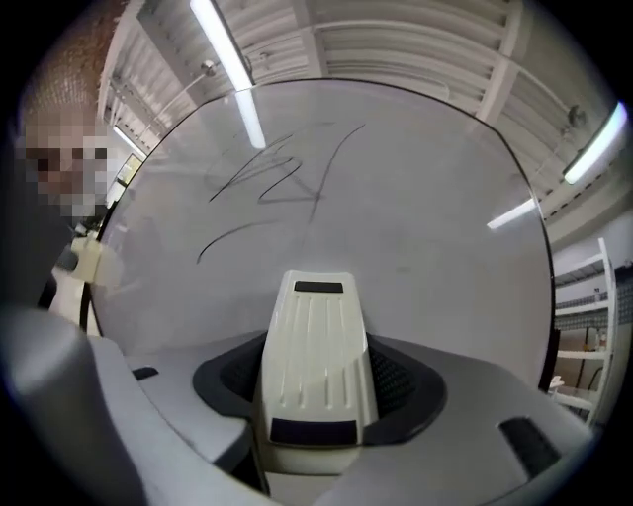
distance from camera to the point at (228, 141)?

about 21.4 centimeters

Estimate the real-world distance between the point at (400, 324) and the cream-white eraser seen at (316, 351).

about 7.9 centimeters

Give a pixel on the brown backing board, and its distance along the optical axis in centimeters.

This image doesn't seem to have a brown backing board in it.

